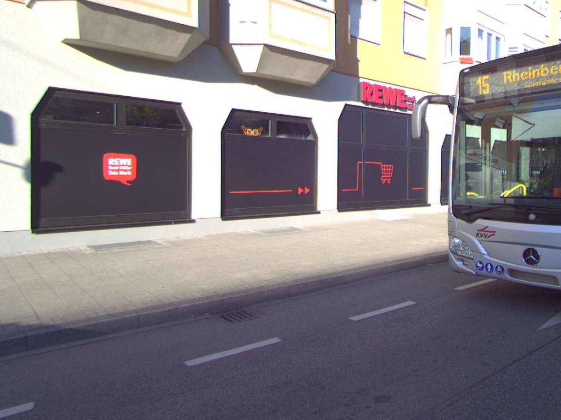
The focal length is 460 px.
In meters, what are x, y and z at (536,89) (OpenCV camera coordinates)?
(2.90, -1.32, 4.85)

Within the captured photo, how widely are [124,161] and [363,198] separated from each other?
272 inches

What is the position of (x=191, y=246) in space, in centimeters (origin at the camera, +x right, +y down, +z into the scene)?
(-163, 63, 862)

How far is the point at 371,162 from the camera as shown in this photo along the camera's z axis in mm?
13335

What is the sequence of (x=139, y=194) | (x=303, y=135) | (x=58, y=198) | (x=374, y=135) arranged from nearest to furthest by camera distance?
(x=58, y=198) < (x=139, y=194) < (x=303, y=135) < (x=374, y=135)

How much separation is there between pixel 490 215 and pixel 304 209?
22.5 feet

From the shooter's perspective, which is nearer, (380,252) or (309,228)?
(380,252)

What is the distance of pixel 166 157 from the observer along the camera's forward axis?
9.66m

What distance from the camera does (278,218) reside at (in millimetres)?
11413

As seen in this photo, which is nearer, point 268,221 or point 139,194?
point 139,194

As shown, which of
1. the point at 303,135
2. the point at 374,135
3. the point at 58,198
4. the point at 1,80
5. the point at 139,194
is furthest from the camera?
the point at 374,135

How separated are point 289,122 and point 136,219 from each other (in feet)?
17.4

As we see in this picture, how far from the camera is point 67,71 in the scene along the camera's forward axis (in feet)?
27.5

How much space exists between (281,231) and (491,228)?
582 centimetres

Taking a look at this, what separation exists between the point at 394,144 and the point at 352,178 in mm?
2141

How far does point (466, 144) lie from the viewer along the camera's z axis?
5.84 meters

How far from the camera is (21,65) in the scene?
793 cm

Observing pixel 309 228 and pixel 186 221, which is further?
pixel 309 228

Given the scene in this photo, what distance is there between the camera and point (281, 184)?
1146 centimetres

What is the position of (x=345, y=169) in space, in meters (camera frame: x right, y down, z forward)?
(1.86, -1.10, 12.75)

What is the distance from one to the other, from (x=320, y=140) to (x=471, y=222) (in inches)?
275

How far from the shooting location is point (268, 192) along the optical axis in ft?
36.9

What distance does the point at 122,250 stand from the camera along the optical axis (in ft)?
27.2
